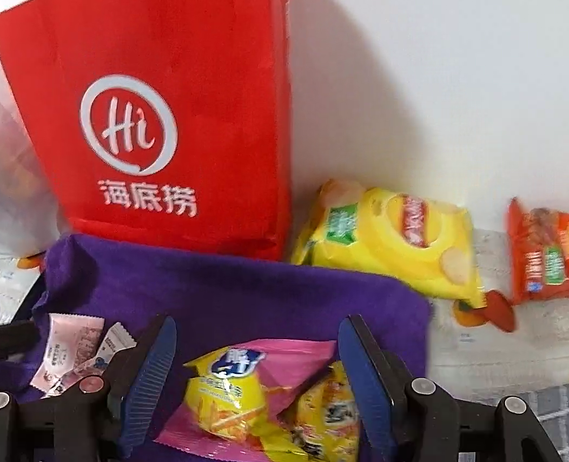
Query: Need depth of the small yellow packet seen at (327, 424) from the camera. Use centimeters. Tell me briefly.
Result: Roughly 17.0 cm from the viewpoint.
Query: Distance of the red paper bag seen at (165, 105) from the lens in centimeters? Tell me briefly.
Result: Somewhere near 19.6 cm.
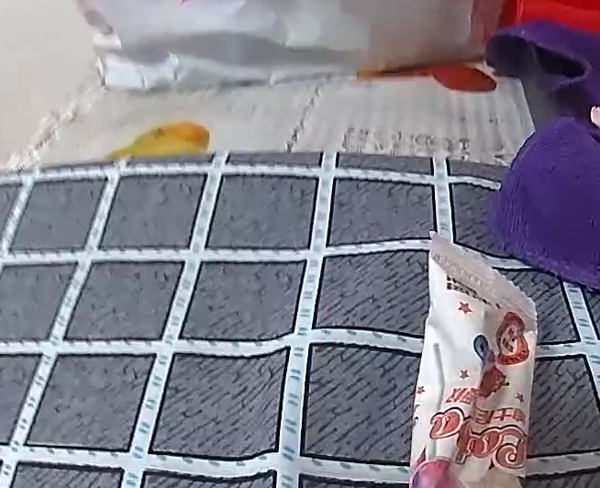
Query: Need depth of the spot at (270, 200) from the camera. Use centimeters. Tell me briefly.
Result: Roughly 20.6 cm from the viewpoint.
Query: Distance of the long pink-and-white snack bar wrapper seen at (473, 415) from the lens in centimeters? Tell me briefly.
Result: Somewhere near 10.0 cm.
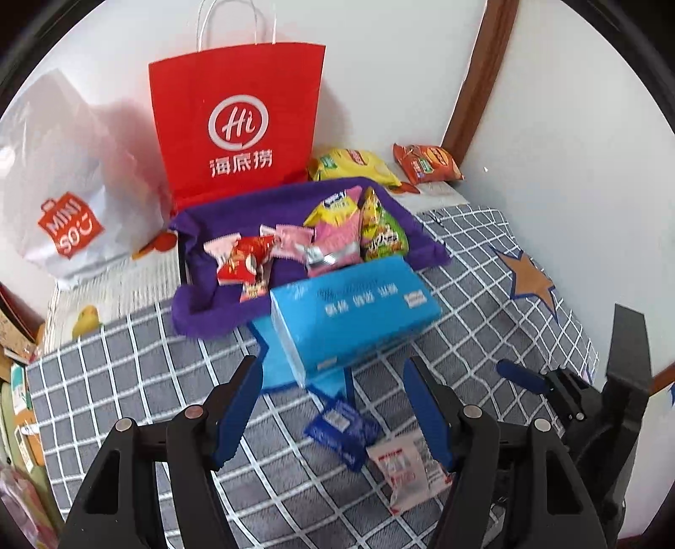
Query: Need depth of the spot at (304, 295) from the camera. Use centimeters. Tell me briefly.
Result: Roughly 23.5 cm from the viewpoint.
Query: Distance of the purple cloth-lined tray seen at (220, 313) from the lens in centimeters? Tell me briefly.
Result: Somewhere near 23.7 cm.
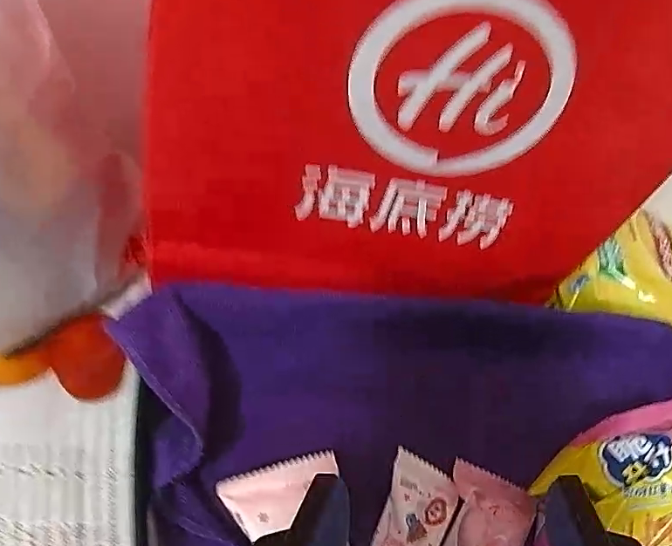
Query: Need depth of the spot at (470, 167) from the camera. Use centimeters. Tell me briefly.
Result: Roughly 21.4 cm from the viewpoint.
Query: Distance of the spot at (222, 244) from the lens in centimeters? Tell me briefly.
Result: Somewhere near 24.1 cm.
